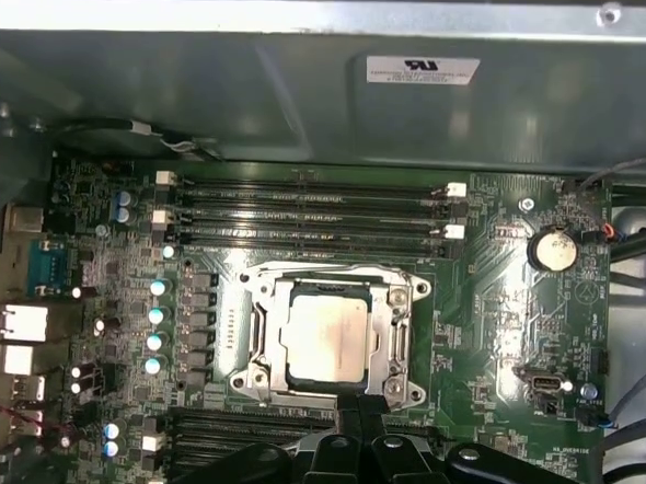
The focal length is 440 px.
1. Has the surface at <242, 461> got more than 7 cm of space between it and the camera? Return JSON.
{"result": true}
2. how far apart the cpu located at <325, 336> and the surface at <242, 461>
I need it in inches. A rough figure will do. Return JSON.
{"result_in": 5}
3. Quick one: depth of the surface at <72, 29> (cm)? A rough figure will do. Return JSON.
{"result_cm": 9}
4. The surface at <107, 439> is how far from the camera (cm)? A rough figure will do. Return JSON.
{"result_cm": 23}
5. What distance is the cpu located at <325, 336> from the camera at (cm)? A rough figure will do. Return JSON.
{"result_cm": 22}
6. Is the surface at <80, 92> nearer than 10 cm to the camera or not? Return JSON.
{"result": false}
